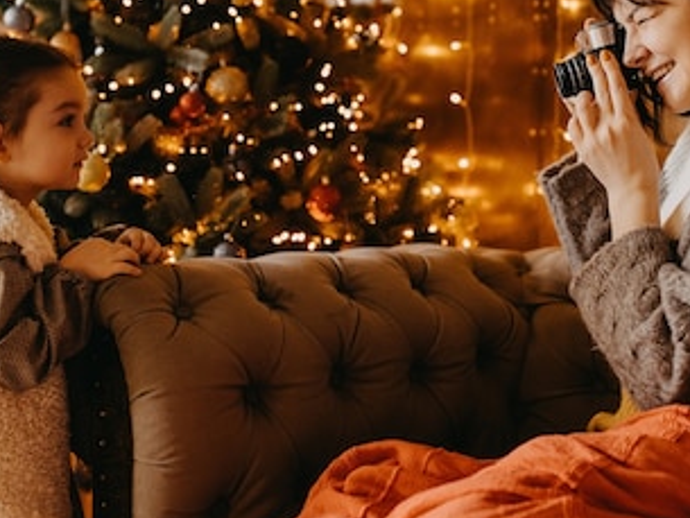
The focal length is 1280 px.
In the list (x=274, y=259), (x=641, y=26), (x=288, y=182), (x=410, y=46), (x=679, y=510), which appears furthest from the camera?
(x=410, y=46)

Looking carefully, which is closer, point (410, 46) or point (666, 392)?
point (666, 392)

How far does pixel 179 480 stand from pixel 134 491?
0.07 m

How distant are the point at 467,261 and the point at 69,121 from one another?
2.19 ft

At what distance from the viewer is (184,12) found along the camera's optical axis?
8.71ft

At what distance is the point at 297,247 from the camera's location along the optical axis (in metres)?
2.71

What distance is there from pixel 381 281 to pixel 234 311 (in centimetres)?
28

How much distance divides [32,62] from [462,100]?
1.72 meters

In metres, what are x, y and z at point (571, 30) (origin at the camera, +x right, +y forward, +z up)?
(0.53, 2.96, 0.53)

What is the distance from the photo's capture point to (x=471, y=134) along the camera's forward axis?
327 cm

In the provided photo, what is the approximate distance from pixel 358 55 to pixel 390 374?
1.18m

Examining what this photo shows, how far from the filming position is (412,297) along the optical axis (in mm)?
1871

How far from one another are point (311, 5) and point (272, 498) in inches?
56.2

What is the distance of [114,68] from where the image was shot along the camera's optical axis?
262cm

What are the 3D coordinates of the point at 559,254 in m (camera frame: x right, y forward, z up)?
(0.35, 2.10, 0.01)

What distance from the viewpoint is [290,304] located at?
1752 millimetres

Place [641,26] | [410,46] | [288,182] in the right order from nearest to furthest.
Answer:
[641,26] → [288,182] → [410,46]

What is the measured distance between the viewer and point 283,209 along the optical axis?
8.92 ft

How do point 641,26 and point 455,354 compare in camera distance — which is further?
point 455,354

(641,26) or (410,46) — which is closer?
(641,26)

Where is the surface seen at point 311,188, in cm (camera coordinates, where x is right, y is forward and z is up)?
(-7, 269, 15)

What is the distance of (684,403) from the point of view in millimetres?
1409

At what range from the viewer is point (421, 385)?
1.86 meters
